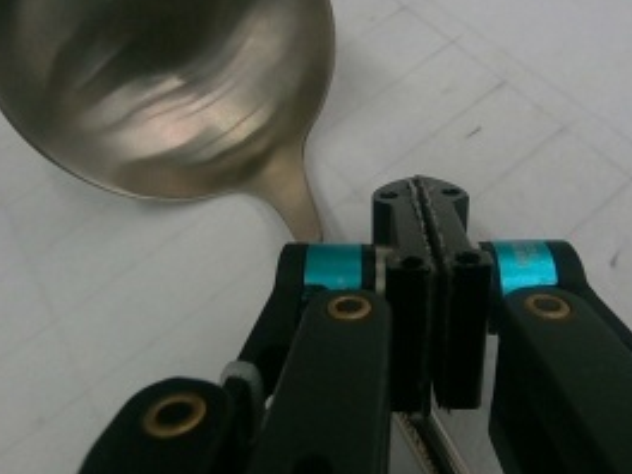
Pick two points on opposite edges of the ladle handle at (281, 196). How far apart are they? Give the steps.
True size ≈ 1.8 cm
Edge pixels: (272, 156), (289, 231)
Apparent size = √((289 − 272)² + (231 − 156)²) = 77 px
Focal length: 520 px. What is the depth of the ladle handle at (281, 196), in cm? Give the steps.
Distance from the camera = focal length × true size ÷ apparent size = 520 × 1.8 ÷ 77 = 12.2 cm
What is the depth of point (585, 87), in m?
0.124
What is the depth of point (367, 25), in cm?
14.5
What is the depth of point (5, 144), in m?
0.143
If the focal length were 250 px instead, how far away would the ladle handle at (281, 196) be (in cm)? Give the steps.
Distance from the camera = focal length × true size ÷ apparent size = 250 × 1.8 ÷ 77 = 5.8 cm
